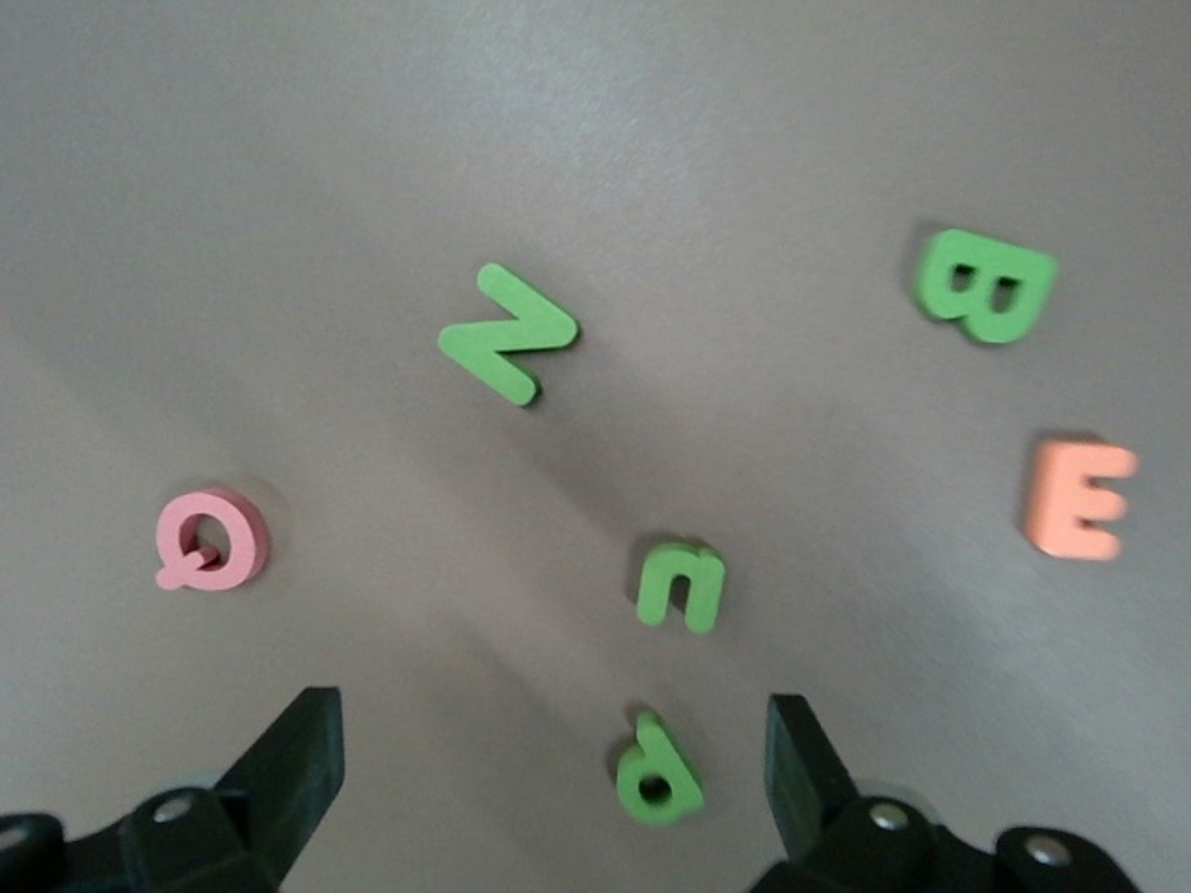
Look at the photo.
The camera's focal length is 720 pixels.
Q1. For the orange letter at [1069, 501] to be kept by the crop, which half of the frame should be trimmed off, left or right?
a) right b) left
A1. b

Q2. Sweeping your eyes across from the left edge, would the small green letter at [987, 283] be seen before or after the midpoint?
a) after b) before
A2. a

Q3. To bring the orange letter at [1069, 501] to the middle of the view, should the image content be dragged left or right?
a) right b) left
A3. b

